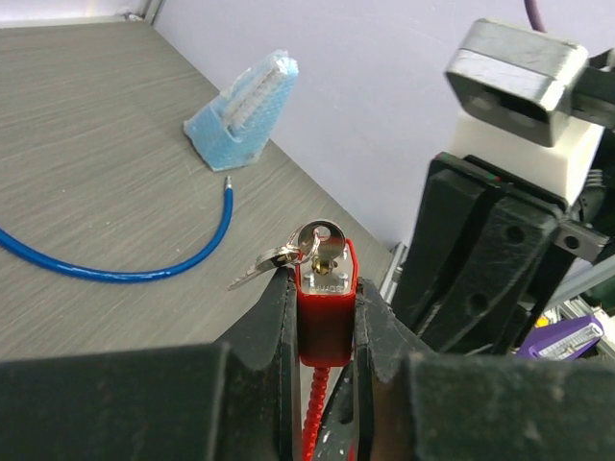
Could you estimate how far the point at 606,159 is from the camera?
0.199 meters

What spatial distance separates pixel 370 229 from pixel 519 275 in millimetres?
754

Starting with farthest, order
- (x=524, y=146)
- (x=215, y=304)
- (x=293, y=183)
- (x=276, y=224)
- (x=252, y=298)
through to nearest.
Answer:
1. (x=293, y=183)
2. (x=276, y=224)
3. (x=252, y=298)
4. (x=215, y=304)
5. (x=524, y=146)

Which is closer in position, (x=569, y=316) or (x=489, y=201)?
(x=489, y=201)

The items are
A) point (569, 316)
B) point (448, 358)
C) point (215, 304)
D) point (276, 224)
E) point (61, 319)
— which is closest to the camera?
point (448, 358)

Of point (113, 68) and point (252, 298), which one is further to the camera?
point (113, 68)

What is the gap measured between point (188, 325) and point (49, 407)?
0.517 m

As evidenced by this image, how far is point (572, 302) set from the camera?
1.314 metres

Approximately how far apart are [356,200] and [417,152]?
0.169m

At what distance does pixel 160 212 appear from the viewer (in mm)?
602

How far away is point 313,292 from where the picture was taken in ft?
0.394

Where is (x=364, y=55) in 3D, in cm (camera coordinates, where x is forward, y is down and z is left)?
(76.1, -32.4, -10.7)

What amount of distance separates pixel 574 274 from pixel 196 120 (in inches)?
31.33

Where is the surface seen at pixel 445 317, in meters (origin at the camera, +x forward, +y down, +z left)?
(0.173, 0.037, -0.059)

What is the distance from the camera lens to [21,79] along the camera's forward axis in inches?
23.76

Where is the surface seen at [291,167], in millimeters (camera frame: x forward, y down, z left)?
(861, -129, 31)

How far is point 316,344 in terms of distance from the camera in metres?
0.127

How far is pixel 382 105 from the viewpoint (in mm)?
787

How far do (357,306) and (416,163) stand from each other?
74.8 centimetres

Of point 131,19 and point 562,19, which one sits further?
point 131,19

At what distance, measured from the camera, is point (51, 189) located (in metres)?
0.528

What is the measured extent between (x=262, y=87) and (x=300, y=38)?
0.219 meters

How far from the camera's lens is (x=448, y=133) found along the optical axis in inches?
30.02
